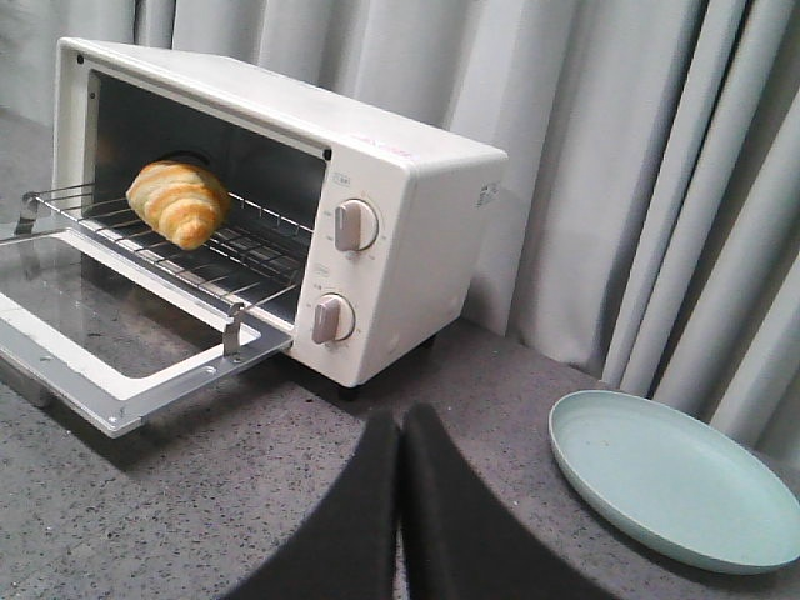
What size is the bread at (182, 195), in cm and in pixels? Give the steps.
True size ≈ 7.1 cm
Opposite edges: (155, 231), (202, 169)
Apparent size = √((202 − 155)² + (231 − 169)²) = 78 px
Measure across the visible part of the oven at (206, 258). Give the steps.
True size ≈ 38.8 cm
Opposite edges: (22, 204), (442, 327)
Apparent size = √((442 − 22)² + (327 − 204)²) = 438 px
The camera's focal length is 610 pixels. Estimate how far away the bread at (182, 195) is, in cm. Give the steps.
Distance = focal length × true size ÷ apparent size = 610 × 7.1 ÷ 78 = 55.5 cm
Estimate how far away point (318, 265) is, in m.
0.464
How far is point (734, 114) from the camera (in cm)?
52.4
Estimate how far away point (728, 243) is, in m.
0.577
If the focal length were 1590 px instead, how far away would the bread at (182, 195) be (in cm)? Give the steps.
Distance = focal length × true size ÷ apparent size = 1590 × 7.1 ÷ 78 = 144.7 cm
